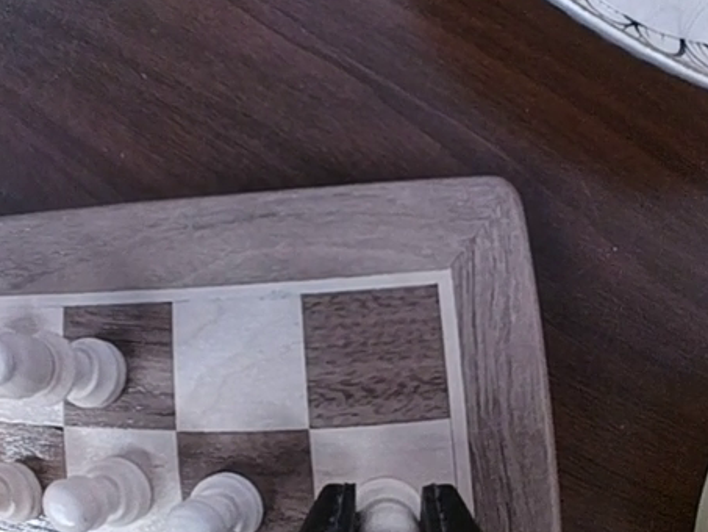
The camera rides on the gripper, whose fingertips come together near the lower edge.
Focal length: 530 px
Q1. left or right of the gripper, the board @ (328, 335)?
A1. left

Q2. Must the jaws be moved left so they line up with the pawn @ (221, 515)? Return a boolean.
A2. true

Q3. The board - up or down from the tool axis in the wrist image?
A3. up

